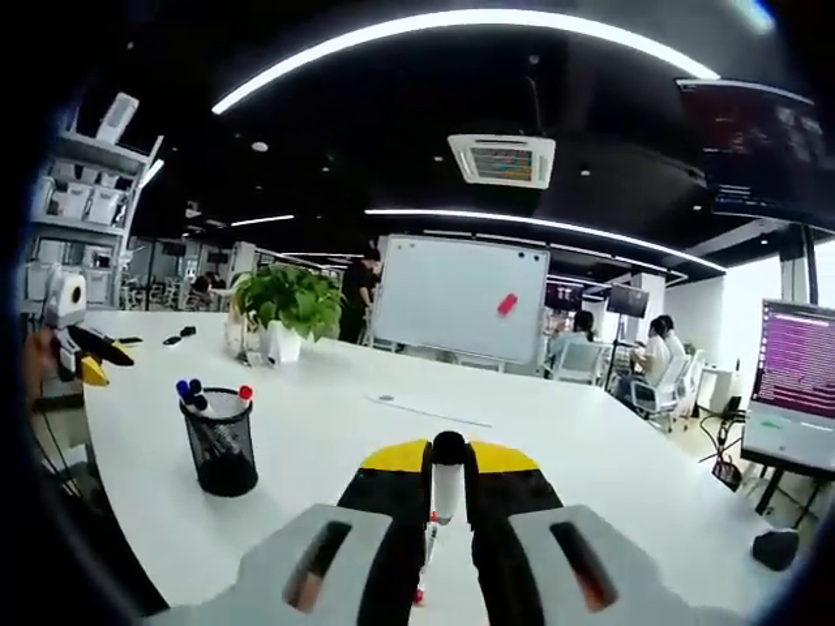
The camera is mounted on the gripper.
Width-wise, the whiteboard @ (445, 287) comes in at 58.7 cm.
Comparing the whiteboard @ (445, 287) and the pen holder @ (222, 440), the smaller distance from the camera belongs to the pen holder.
